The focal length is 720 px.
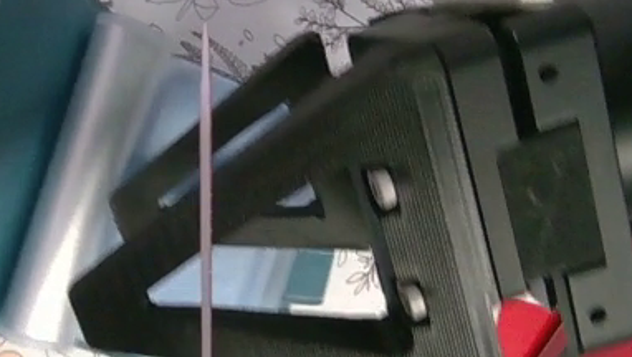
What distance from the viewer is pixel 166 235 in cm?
13.0

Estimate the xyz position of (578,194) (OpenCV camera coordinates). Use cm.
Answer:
(4.3, 0.3, 13.0)

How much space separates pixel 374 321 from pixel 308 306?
0.118m

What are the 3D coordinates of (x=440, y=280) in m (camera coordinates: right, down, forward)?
(0.020, 0.017, 0.125)

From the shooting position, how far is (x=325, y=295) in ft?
0.882

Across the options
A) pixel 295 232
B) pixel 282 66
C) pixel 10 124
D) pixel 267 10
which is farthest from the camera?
pixel 267 10

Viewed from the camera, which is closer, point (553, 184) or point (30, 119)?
point (553, 184)

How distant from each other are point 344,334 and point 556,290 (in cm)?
3.9

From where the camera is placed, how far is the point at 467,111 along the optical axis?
119 millimetres

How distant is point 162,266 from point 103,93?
0.268ft

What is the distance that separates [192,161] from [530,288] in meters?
0.098

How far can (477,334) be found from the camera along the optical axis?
5.00 inches

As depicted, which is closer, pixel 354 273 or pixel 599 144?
pixel 599 144

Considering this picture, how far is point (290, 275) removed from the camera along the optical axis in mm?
239

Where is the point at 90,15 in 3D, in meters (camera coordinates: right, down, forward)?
(-0.065, -0.047, 0.198)

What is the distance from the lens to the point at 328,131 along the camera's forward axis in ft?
0.397

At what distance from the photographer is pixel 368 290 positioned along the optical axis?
0.929 ft

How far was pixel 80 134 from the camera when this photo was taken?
192mm

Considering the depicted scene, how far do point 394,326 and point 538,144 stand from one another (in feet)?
0.133

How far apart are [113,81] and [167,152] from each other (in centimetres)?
2.5

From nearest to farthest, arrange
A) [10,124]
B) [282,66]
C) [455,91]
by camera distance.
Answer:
1. [455,91]
2. [10,124]
3. [282,66]

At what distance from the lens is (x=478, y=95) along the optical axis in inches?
4.67
